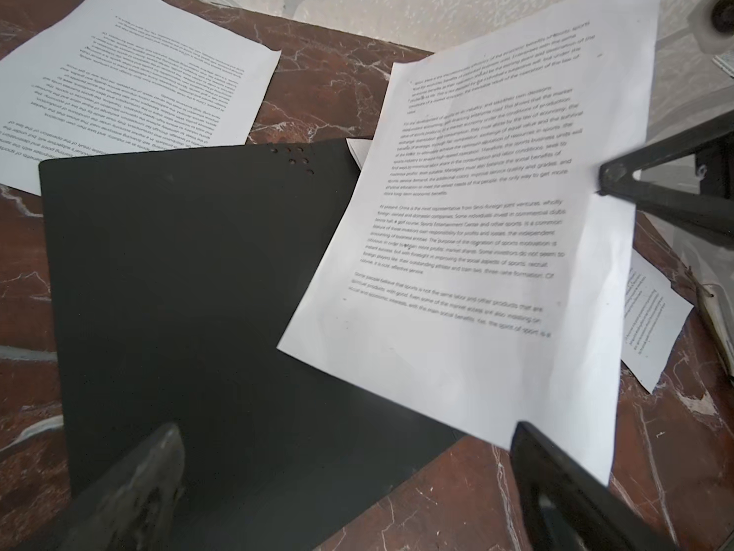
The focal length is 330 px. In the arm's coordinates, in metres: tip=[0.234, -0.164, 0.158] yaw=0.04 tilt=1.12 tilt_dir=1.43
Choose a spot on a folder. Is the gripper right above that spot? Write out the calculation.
Folder: pixel (181, 291)
Where the gripper would land: (261, 479)
Error right in the image ≈ -0.074 m
Error up in the image ≈ 0.109 m
Image right, in the arm's axes = (cos(yaw), sin(yaw)) = (cos(0.04), sin(0.04)) = (0.999, 0.040)
Image up, in the arm's axes = (-sin(yaw), cos(yaw)) = (-0.040, 0.999)
Move = error right · image right + error up · image up = -0.074 · (0.999, 0.040) + 0.109 · (-0.040, 0.999) = (-0.078, 0.106) m
Target = tip + move = (0.234, -0.164) + (-0.078, 0.106) = (0.156, -0.058) m
Length of the move = √((-0.078)² + 0.106²) = 0.132 m
Lined up (within 0.02 m)? 0.132 ≥ 0.02, so no
